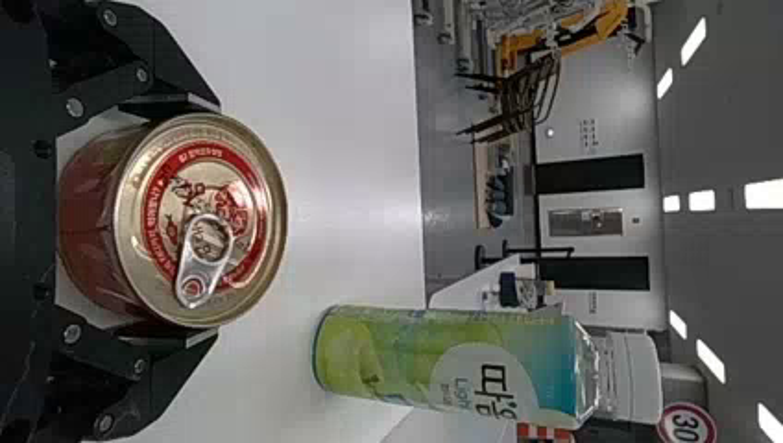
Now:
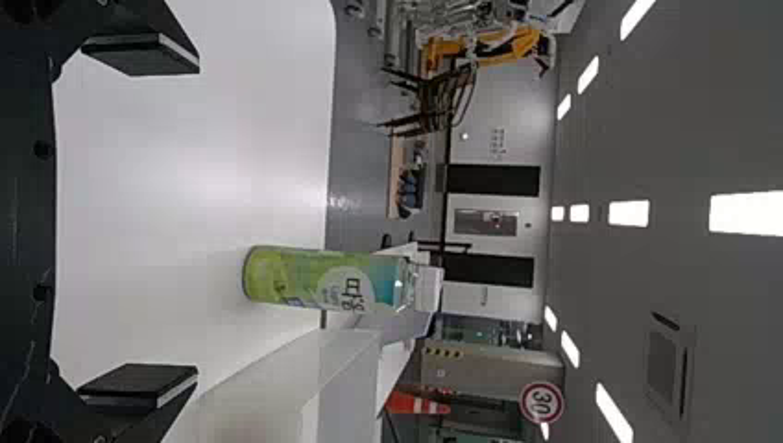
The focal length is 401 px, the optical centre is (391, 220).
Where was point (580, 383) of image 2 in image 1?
[731, 402]
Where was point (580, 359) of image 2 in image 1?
[726, 372]
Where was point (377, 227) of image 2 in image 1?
[469, 242]
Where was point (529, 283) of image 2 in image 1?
[644, 285]
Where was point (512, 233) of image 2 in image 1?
[618, 231]
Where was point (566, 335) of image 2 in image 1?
[702, 344]
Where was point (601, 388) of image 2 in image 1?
[763, 410]
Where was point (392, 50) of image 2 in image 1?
[465, 54]
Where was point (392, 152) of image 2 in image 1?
[476, 159]
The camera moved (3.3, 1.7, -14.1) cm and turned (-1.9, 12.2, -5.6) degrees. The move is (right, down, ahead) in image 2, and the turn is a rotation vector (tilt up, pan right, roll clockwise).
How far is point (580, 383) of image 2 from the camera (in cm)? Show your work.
Same point in image 1: (731, 402)
Lens distortion: small
Without the rotation = (731, 402) rotated by (1.9, -12.2, 5.6) degrees = (587, 387)
Shift in x = 587 - 580 = 7 px, too small to triangulate
Depth ≈ 569.5 cm
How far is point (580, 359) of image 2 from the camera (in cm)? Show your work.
Same point in image 1: (726, 372)
Lens distortion: small
Without the rotation = (726, 372) rotated by (1.9, -12.2, 5.6) degrees = (586, 362)
Shift in x = 586 - 580 = 6 px, too small to triangulate
Depth ≈ 585.0 cm
